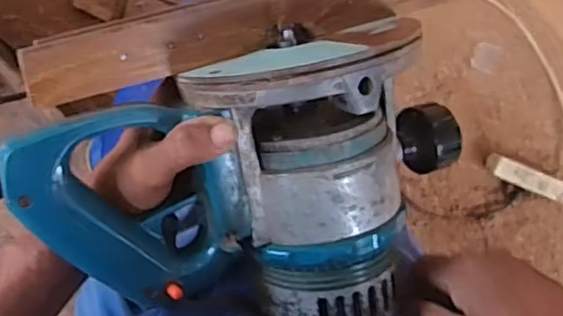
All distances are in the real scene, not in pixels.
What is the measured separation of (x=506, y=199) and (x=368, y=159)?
104.0cm

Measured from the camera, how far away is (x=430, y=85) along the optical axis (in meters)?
1.309

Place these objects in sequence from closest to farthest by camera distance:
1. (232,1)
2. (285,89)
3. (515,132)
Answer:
(285,89), (232,1), (515,132)

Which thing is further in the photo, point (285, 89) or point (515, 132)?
point (515, 132)

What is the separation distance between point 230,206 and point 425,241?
42.01 inches

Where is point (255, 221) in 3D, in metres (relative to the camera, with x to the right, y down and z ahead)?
(-0.018, 0.040, 0.400)

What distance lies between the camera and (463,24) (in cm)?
129.9

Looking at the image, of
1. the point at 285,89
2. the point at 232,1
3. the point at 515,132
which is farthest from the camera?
the point at 515,132

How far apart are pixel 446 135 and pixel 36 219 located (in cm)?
27.9

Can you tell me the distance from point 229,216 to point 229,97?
0.265ft

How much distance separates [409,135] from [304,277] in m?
0.128

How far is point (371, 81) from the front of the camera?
1.166ft

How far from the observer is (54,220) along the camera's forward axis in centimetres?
35.8

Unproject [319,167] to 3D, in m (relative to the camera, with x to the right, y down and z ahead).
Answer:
(0.021, 0.006, 0.387)

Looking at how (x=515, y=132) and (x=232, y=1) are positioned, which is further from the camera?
(x=515, y=132)

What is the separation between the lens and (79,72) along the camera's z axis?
0.360m

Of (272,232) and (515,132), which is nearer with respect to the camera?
(272,232)

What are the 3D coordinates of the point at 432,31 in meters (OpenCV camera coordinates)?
(0.287, -0.246, 1.293)

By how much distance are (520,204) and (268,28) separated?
1.086 metres

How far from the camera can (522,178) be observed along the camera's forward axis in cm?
131.0

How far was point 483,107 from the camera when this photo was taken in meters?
1.333

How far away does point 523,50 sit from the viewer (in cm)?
132.3

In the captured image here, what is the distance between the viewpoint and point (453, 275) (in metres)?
0.446
